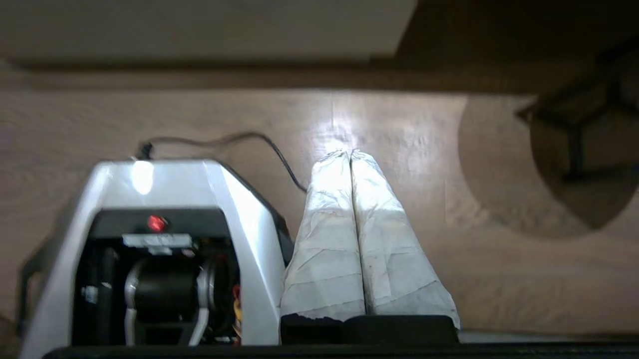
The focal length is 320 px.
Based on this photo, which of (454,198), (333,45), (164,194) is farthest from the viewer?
(454,198)

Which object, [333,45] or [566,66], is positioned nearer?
[333,45]

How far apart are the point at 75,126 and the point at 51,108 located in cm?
8.9

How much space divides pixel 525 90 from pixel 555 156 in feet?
0.627

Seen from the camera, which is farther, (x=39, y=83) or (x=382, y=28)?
(x=39, y=83)

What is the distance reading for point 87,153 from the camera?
0.870 metres

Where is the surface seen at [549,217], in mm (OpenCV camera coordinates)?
(600, 92, 840)

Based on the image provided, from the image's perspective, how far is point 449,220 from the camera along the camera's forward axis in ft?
2.761

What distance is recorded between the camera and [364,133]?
0.860m

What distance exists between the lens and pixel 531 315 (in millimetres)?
827

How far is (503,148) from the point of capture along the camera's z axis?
0.850 meters

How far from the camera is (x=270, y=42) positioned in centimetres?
71.9

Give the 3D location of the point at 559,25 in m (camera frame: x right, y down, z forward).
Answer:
(0.646, -0.427, 0.863)

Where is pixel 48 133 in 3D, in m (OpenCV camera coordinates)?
(-0.750, -0.134, 0.877)

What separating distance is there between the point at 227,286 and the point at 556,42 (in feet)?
3.410

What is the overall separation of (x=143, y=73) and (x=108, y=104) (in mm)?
130

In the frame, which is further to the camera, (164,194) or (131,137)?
(131,137)

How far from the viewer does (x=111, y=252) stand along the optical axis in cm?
64.1

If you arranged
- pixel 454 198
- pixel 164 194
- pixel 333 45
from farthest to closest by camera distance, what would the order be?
pixel 454 198, pixel 333 45, pixel 164 194

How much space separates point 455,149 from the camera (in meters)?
0.853

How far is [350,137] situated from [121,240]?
1.879 ft

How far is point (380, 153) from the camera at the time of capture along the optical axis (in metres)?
0.856

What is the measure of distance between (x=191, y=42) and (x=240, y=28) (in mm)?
143
